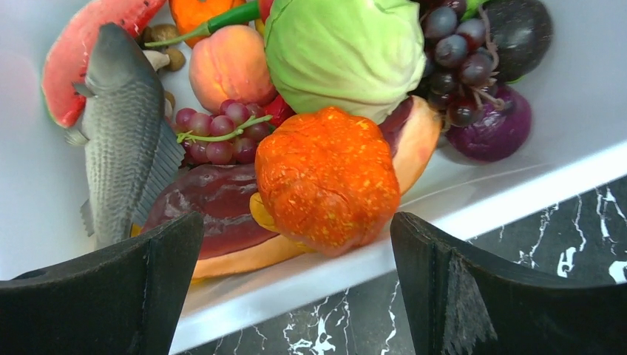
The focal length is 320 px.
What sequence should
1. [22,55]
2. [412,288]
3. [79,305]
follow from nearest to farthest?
1. [79,305]
2. [412,288]
3. [22,55]

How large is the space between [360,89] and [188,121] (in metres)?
0.14

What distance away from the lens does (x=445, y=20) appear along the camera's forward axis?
20.8 cm

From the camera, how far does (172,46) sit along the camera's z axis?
0.32 meters

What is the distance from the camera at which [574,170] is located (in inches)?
6.56

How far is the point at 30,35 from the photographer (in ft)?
0.85

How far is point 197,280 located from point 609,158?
0.26m

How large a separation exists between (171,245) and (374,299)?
9.36 inches

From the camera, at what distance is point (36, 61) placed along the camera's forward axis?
0.856 feet

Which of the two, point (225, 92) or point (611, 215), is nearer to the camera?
point (225, 92)

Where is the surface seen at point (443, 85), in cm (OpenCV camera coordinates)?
(9.1, -6.7, 22.5)

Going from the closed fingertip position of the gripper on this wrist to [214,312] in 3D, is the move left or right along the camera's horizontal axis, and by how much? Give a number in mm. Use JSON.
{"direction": "left", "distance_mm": 44}

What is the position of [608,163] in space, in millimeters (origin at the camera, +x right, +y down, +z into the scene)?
(154, -9, 166)

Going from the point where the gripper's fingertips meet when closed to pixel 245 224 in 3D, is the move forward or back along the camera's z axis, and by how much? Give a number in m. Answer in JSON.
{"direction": "forward", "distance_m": 0.077}

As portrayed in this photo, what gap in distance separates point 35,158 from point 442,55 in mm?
288

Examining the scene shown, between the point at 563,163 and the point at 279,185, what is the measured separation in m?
0.15

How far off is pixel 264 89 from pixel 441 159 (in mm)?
177

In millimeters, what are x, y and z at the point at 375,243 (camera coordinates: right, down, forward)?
(33, 33, 169)

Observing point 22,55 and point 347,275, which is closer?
point 347,275

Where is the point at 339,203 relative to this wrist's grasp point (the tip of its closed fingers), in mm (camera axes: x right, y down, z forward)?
(21, -6, 5)

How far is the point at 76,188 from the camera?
24.3 cm

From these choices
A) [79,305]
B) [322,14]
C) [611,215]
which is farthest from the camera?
[611,215]

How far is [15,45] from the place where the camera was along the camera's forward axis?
9.73 inches

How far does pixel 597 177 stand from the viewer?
16.6 cm

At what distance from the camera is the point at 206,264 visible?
228mm

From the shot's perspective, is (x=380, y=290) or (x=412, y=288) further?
(x=380, y=290)

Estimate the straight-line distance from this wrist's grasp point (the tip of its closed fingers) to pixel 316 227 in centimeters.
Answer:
1.5
